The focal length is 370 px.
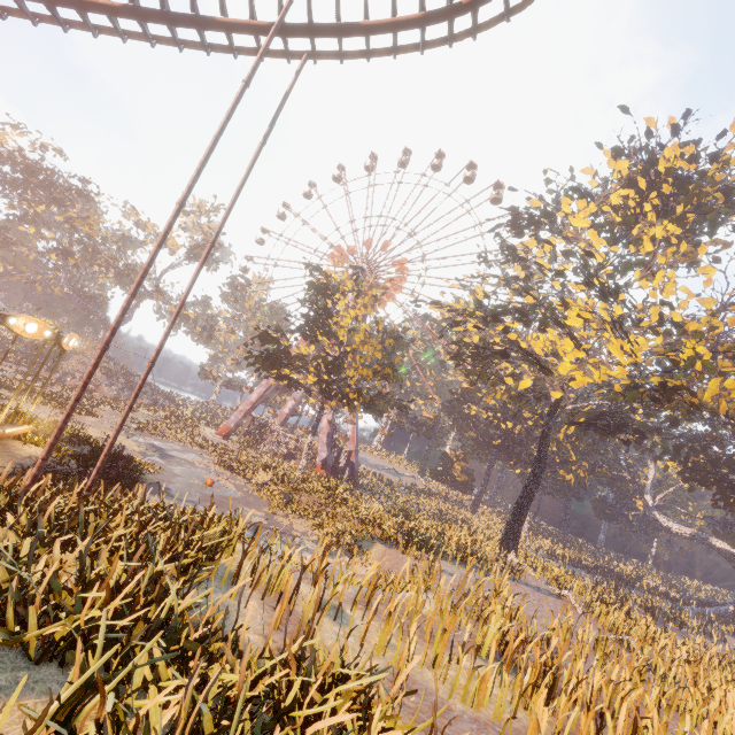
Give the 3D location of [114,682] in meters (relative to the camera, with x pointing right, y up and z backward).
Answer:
(-2.52, -3.14, -3.66)

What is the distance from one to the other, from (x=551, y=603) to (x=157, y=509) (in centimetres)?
1857

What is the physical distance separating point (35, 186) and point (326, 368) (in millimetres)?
46578

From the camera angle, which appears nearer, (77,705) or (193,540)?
(77,705)

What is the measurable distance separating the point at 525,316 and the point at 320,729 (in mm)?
24306

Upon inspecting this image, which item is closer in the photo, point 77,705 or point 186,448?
point 77,705

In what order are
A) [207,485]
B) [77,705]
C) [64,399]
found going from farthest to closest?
[64,399], [207,485], [77,705]

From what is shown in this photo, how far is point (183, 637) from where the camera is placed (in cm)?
526

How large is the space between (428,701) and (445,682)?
0.93 metres

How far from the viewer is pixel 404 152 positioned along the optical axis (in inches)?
2231

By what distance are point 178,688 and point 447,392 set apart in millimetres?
63278

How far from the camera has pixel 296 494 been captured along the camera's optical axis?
2603cm

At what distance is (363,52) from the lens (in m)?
12.9

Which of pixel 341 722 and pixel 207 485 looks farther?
pixel 207 485

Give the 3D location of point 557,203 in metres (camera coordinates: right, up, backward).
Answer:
(14.35, 12.36, -27.75)

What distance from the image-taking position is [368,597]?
9711mm

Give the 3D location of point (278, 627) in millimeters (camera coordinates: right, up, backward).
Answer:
(-1654, -4833, -6828)

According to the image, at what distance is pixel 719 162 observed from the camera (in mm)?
23875

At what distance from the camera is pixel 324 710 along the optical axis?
16.6 ft

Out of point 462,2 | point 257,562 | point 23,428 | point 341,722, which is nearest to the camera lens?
point 341,722

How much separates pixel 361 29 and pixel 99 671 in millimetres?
16306

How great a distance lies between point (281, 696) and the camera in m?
4.91

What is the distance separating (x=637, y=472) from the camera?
71.6 m
